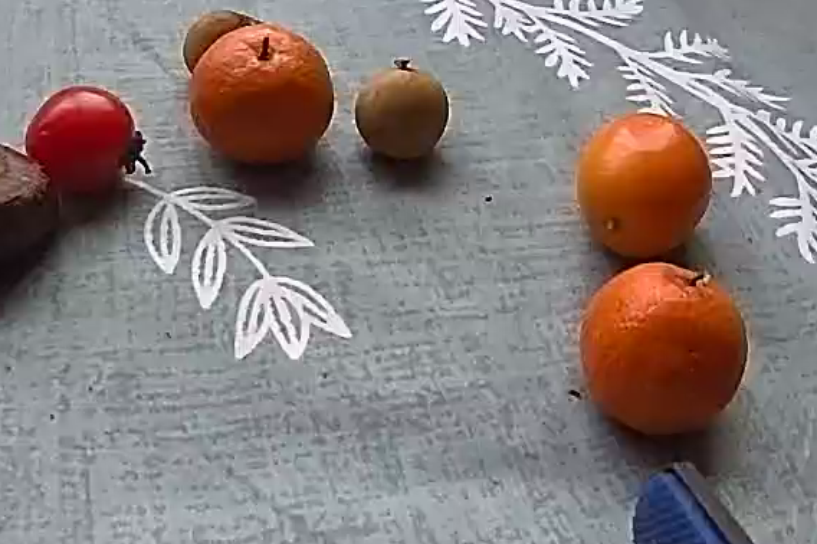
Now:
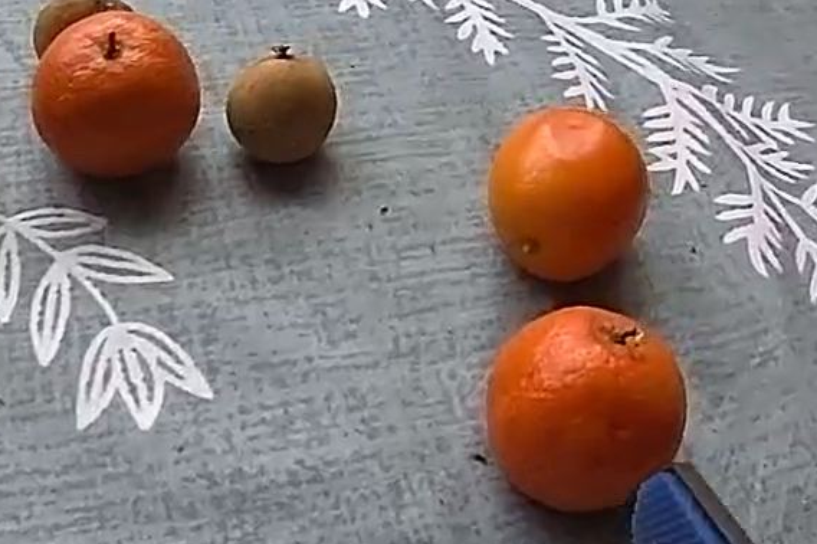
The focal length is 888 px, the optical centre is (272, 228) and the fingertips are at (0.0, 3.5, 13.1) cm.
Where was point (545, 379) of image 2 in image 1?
[631, 311]
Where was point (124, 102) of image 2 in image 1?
[275, 97]
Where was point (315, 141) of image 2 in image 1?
[430, 142]
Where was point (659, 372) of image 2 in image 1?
[725, 310]
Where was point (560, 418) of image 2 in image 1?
[643, 344]
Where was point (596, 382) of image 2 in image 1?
[672, 314]
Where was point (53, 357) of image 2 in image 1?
[213, 302]
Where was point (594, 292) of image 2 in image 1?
[667, 260]
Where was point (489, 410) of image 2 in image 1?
[583, 345]
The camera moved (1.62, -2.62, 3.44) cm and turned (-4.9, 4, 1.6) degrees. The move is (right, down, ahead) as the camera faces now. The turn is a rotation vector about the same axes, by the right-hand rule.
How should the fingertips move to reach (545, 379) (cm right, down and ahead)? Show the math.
Match in image 1: (631, 311)
Lens distortion: significant, but it mostly cancels in the depth
With the camera's turn undone = (631, 311) rotated by (4.9, -4, -1.6) degrees = (561, 225)
Shift in y = 225 - 379 = -154 px
Pixels from centre = 225 - 228 = -3 px
Depth = (focal length × move down - pixels from centre × move ahead) / shift = (888 × (-2.62) - (-3) × 3.44) / (-154) = (-2326.56 - (-10.32)) / (-154) = -2316.24 / (-154) = 15.0 cm
Right of the camera ≈ 4.9 cm
Down from the camera ≈ 2.7 cm
From the fingertips = (right, down, depth) - fingertips = (4.9, 2.7, 15.0) - (0.0, 3.5, 13.1) = (4.9, -0.8, 1.9) cm
Between the fingers? no
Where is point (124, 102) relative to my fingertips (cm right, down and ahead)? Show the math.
Match in image 1: (275, 97)
Lens distortion: small
With the camera's turn undone = (275, 97) rotated by (4.9, -4, -1.6) degrees = (208, 19)
Shift in x = 208 - 124 = 84 px
Pixels from centre = 208 - 272 = -64 px
Depth = (focal length × move right - pixels from centre × move ahead) / shift = (888 × 1.62 - (-64) × 3.44) / 84 = (1438.56 - (-220.16)) / 84 = 1658.72 / 84 = 19.7 cm
Right of the camera = (x - centre x) × depth / focal length = (124 - 272) × 19.7 / 888 = -3.3 cm
Down from the camera = (y - centre y) × depth / focal length = (102 - 228) × 19.7 / 888 = -2.8 cm
From the fingertips = (right, down, depth) - fingertips = (-3.3, -2.8, 19.7) - (0.0, 3.5, 13.1) = (-3.3, -6.3, 6.6) cm
Between the fingers? no
